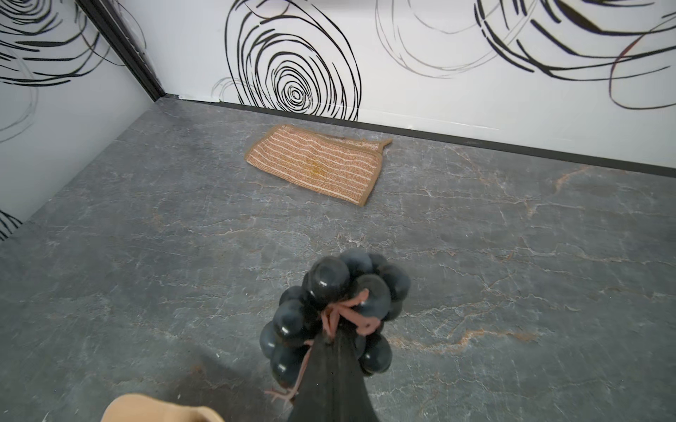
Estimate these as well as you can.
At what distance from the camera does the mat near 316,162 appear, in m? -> 0.420 m.
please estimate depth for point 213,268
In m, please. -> 0.349 m.
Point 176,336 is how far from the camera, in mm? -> 306 mm.
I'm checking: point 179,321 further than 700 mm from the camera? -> No.
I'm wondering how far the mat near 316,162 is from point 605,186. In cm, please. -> 43.3 cm.
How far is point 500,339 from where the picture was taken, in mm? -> 262 mm.
